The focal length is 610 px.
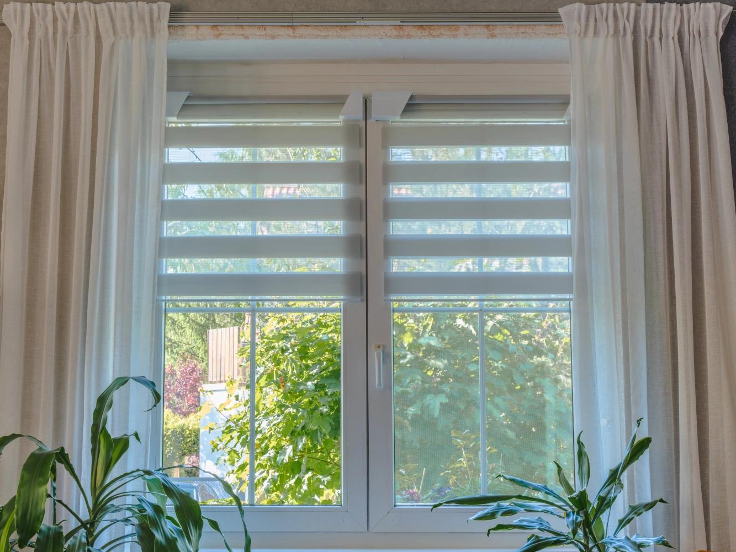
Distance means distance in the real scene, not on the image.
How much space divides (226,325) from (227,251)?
0.26 meters

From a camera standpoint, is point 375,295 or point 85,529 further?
point 375,295

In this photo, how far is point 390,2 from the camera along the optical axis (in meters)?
2.06

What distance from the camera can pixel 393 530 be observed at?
80.1 inches

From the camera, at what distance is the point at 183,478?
2.06 metres

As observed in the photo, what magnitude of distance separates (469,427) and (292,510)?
656 millimetres

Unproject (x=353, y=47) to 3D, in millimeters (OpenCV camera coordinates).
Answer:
(-49, -783, 2096)

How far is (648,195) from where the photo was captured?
1932 millimetres

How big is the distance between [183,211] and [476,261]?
1013mm

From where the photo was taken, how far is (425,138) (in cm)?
214

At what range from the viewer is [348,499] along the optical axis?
80.3 inches

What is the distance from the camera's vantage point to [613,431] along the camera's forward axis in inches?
72.0

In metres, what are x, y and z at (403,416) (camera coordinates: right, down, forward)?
(0.12, 0.48, 2.09)

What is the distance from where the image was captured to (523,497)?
1.66 meters

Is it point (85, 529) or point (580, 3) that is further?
point (580, 3)

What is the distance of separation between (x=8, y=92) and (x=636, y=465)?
91.1 inches

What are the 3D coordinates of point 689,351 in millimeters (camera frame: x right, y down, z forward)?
(966, 226, 1841)

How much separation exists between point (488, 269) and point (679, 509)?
91cm

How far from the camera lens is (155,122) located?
1.94 meters

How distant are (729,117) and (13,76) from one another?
230cm

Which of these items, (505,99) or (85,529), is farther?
(505,99)
